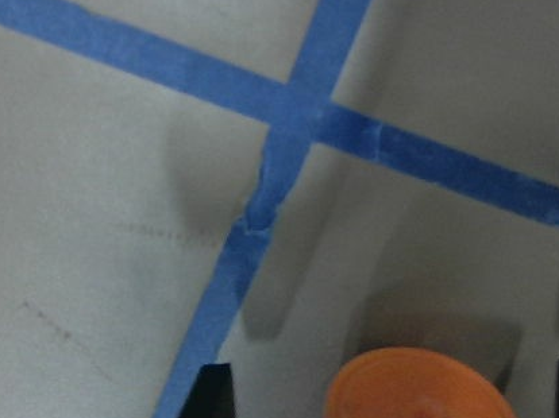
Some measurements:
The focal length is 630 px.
What side-to-side motion aligns the claw with the orange cylinder located at (412, 414)? Answer: Right: 0.4 cm.
